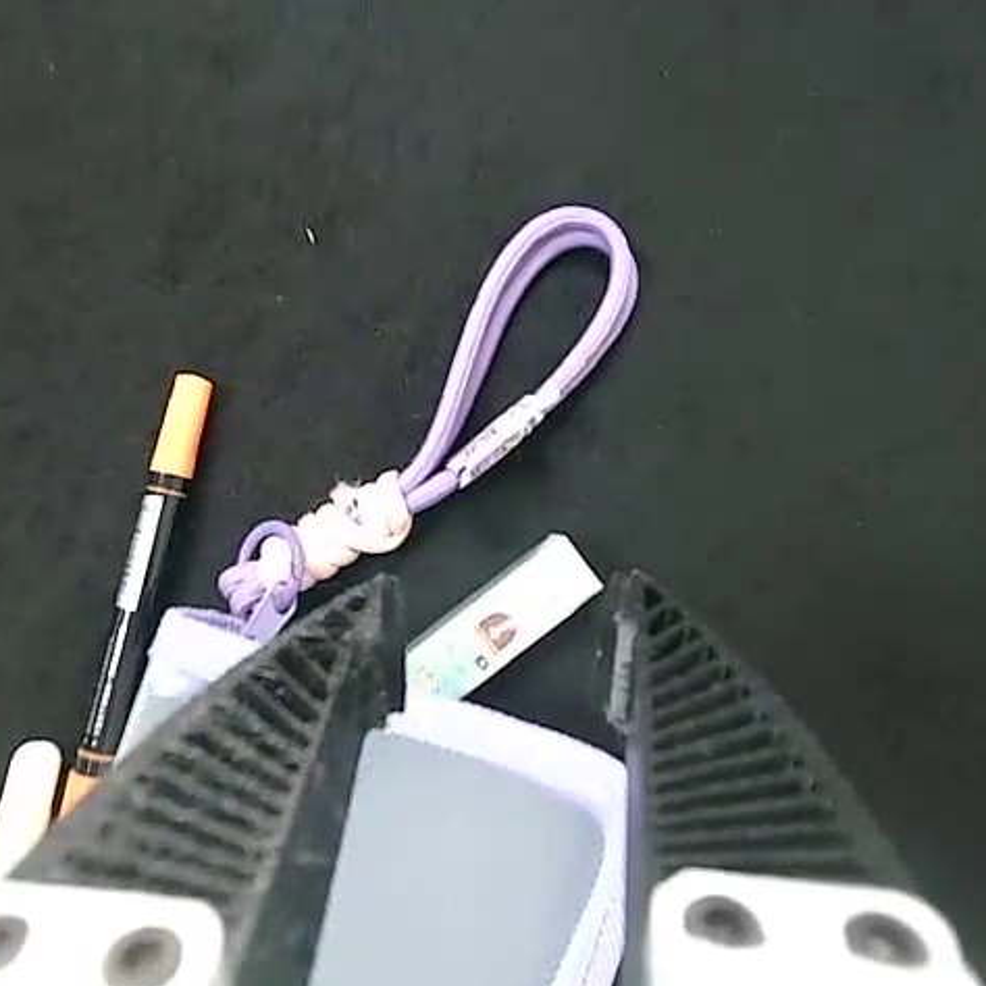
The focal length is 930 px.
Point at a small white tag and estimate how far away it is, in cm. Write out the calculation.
Position in the image: (550, 583)
Edges: (474, 595), (519, 653)
Size in pixels = √((519 - 474)² + (653 - 595)²) = 73 px
Physical size ≈ 1.8 cm
Depth = focal length · physical size / size in pixels = 930 · 1.8 / 73 = 22.9 cm
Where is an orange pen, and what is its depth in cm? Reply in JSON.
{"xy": [190, 400], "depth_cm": 23.0}
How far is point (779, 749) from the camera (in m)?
0.10
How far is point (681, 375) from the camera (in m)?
0.25
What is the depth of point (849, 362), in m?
0.25
